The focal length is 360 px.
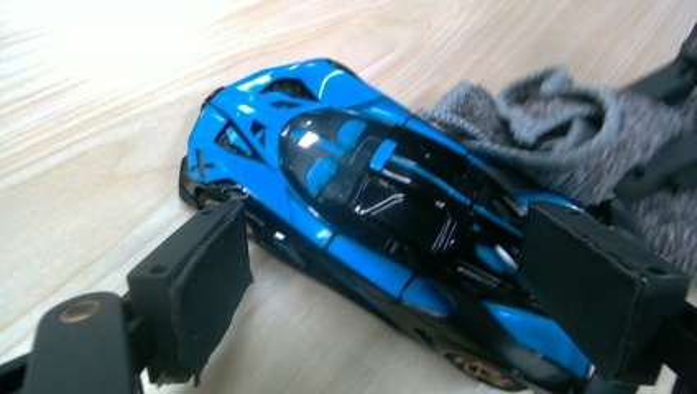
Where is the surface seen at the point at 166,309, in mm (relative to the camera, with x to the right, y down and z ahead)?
(-31, 19, 61)

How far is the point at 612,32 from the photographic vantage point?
0.23 meters

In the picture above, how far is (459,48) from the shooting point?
0.620 ft

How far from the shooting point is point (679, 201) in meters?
0.12

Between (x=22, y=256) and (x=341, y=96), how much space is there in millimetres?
109

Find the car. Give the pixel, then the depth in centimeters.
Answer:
(354, 179), 10.9 centimeters

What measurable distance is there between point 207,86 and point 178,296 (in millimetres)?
107

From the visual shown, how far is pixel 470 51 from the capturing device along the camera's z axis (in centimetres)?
19.0

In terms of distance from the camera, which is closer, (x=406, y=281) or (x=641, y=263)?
(x=641, y=263)

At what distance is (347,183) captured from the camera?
0.11 metres

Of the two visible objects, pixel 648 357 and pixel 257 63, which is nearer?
pixel 648 357

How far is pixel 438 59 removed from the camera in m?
0.18

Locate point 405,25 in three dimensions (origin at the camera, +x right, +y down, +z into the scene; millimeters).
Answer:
(30, -91, 187)

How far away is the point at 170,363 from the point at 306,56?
0.14 m

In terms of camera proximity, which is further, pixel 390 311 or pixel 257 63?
pixel 257 63

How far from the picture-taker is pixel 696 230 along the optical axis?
12.6 centimetres

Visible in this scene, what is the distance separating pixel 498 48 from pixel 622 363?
0.18m

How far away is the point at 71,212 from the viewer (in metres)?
0.11
